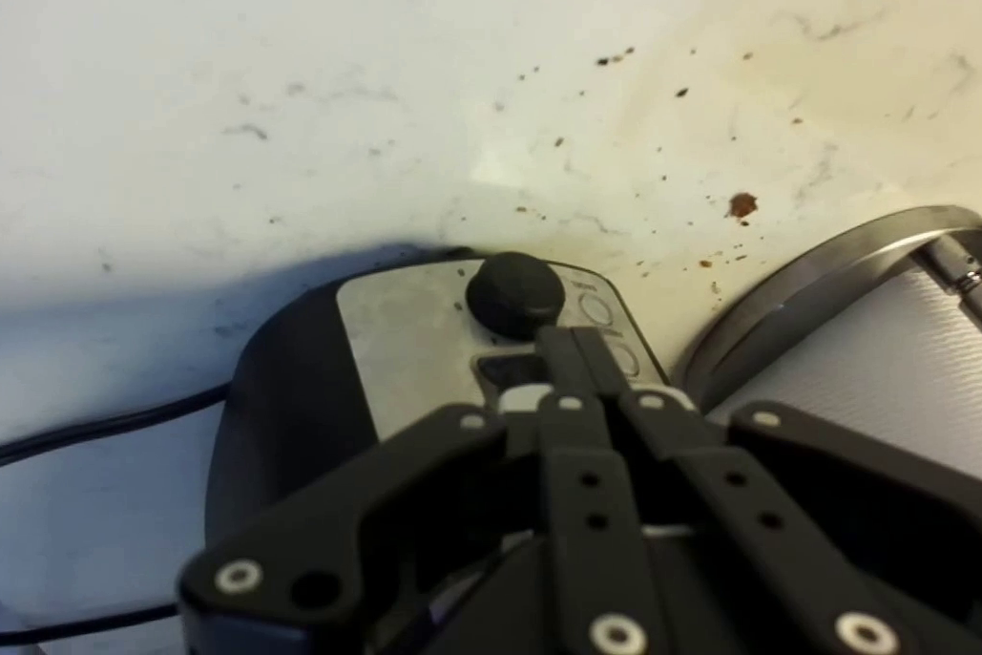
To place the round black knob at the paper towel roll, the robot would have to move it horizontally to the right in the image.
toward the round black knob, the camera-relative depth direction for the paper towel roll: closer
